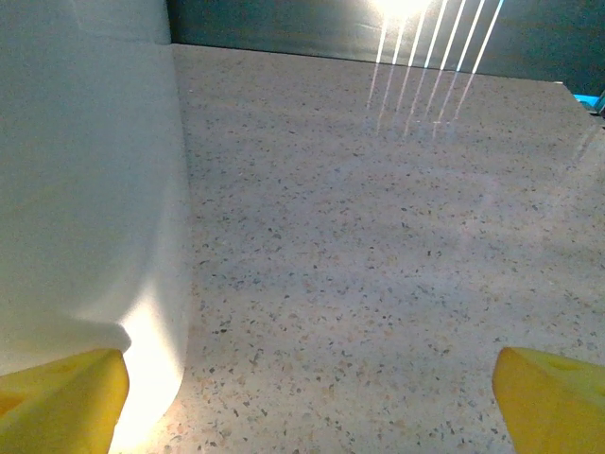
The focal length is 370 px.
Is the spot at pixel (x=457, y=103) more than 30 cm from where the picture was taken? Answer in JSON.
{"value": true}
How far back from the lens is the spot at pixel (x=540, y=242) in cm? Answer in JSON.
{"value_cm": 24.2}
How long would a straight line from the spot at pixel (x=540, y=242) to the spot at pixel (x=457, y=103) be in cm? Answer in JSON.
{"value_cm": 18.3}
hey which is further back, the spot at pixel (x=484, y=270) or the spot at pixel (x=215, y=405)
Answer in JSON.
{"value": "spot at pixel (x=484, y=270)"}
